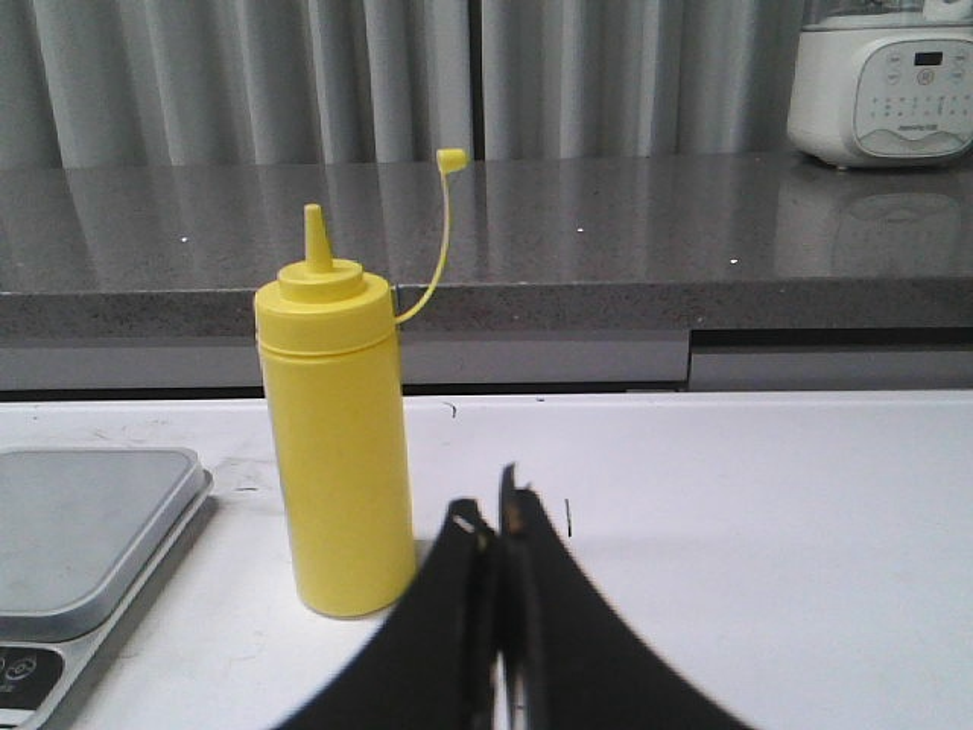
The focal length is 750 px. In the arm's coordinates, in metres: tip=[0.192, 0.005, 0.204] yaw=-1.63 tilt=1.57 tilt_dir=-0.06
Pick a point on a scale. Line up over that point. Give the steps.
Scale: pixel (84, 540)
Spot straight below the gripper: below the picture
Gap right in the picture ≈ -0.219 m
Gap up in the picture ≈ 0.226 m
Picture right, in the arm's axes = (cos(yaw), sin(yaw)) = (cos(-1.63), sin(-1.63)) = (-0.059, -0.998)
Picture up, in the arm's axes = (-sin(yaw), cos(yaw)) = (0.998, -0.059)
Move = gap right * picture right + gap up * picture up = -0.219 * (-0.059, -0.998) + 0.226 * (0.998, -0.059) = (0.238, 0.205) m
Goal = tip + move = (0.192, 0.005) + (0.238, 0.205) = (0.430, 0.210) m
Distance to move = sqrt(0.238^2 + 0.205^2) = 0.314 m
Lined up already (within 0.02 m)? 0.314 >= 0.02, so no
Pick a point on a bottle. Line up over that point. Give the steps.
Bottle: pixel (333, 441)
Spot straight below the gripper: below the picture
Gap right in the picture ≈ -0.078 m
Gap up in the picture ≈ 0.201 m
Picture right, in the arm's axes = (cos(yaw), sin(yaw)) = (cos(-1.63), sin(-1.63)) = (-0.059, -0.998)
Picture up, in the arm's axes = (-sin(yaw), cos(yaw)) = (0.998, -0.059)
Move = gap right * picture right + gap up * picture up = -0.078 * (-0.059, -0.998) + 0.201 * (0.998, -0.059) = (0.205, 0.066) m
Goal = tip + move = (0.192, 0.005) + (0.205, 0.066) = (0.397, 0.071) m
Distance to move = sqrt(0.205^2 + 0.066^2) = 0.215 m
Lined up already (within 0.02 m)? 0.215 >= 0.02, so no
